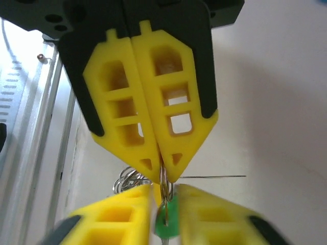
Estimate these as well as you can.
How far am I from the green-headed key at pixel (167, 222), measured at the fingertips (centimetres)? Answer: 1.4cm
